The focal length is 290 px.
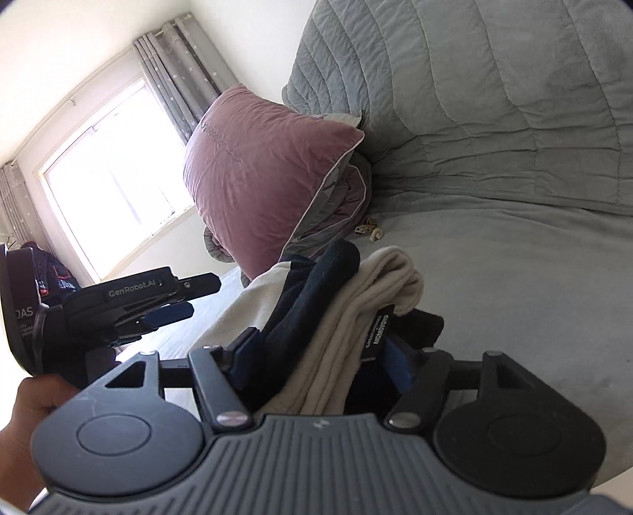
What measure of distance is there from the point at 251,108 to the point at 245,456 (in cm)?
76.5

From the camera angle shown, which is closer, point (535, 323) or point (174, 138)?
point (535, 323)

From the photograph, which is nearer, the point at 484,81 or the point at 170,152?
the point at 484,81

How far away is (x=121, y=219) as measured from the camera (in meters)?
2.232

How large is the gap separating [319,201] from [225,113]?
14.76 inches

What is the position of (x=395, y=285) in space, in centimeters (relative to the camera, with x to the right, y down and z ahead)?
(3.2, 0.9, 12.0)

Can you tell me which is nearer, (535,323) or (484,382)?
(484,382)

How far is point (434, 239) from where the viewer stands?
1.557 feet

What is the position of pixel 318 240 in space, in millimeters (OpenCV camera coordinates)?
(-1, -62, 811)

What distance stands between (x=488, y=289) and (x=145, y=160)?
9.109 feet

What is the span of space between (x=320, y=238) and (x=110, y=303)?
67.7cm

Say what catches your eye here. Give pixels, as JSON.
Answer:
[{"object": "bright window", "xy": [106, 166]}]

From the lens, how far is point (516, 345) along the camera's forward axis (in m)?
0.220

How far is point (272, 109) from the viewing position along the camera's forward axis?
635mm

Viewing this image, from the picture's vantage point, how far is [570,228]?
261 millimetres

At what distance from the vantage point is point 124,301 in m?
0.159

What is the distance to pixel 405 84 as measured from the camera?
1.587ft

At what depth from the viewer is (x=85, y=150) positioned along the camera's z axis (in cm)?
199.1
